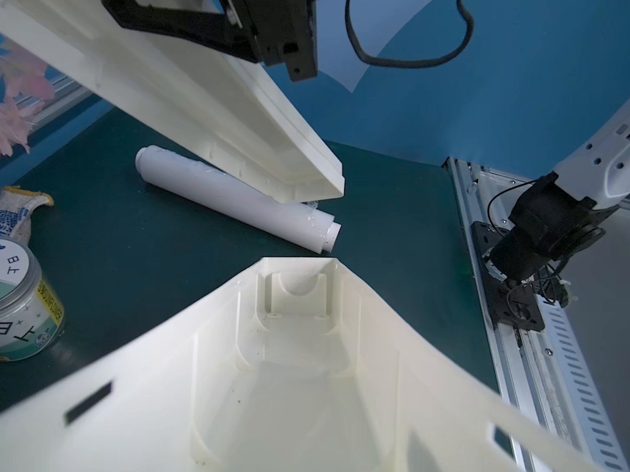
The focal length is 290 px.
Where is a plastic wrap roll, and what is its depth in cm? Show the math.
Pixel: (303, 225)
Edge pixels: (136, 157), (335, 238)
Size in the image = √((335 - 136)² + (238 - 157)²) = 215 px
Real size ≈ 31.4 cm
Distance from the camera = focal length · real size / size in the image = 290 · 31.4 / 215 = 42.4 cm
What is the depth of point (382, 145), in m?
0.620
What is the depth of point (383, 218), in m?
0.486
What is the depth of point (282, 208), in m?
0.396
